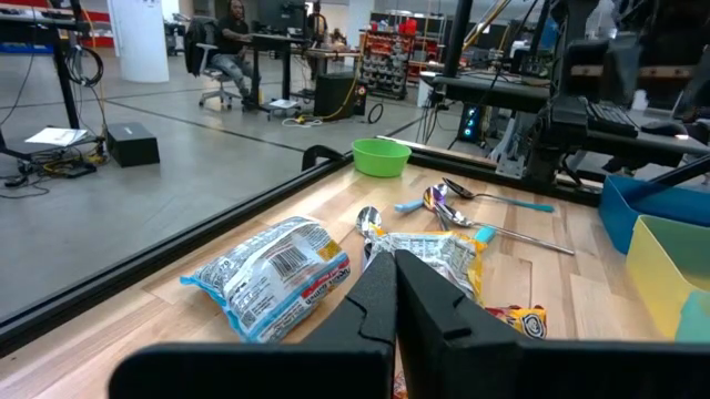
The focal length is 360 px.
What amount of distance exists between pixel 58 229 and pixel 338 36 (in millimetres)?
4042

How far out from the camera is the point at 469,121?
3.982 m

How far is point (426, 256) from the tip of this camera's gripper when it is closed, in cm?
23.0

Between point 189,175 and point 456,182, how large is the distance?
8.072ft

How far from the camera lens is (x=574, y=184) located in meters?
0.711

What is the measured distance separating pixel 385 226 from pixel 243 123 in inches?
154.09

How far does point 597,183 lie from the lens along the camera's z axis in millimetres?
719

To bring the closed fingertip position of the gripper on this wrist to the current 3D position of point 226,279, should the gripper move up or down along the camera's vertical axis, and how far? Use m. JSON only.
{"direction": "down", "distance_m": 0.047}

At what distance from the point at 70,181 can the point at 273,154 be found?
4.864 feet

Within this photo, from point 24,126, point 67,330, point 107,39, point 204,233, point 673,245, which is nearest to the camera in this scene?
point 67,330

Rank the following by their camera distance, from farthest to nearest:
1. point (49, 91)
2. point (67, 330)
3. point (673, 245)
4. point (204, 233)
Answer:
point (49, 91), point (673, 245), point (204, 233), point (67, 330)

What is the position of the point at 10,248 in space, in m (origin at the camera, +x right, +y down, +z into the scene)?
(-1.703, 0.225, 1.743)

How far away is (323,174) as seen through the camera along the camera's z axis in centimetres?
66.6

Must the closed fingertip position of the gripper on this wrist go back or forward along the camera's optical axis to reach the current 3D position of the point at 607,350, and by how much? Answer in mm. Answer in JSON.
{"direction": "back", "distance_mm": 74}

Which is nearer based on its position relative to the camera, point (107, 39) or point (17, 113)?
point (17, 113)

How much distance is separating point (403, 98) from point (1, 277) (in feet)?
14.858

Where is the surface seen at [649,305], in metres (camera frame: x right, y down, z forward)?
(0.324, 0.114, 0.395)

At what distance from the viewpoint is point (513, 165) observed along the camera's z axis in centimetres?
77.9

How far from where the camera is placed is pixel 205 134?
3622 mm

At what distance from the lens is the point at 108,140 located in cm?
286.0

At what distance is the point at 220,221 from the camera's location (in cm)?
45.0

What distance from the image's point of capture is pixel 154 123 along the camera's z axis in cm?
380.0

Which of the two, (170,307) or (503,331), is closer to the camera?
(503,331)

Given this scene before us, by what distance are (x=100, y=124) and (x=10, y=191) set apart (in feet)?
4.123

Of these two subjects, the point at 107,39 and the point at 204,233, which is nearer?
the point at 204,233

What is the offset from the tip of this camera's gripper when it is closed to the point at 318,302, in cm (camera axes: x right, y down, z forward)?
(-4.6, 7.1, 21.6)

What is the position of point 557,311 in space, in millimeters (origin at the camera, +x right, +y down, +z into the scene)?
(211, 116, 377)
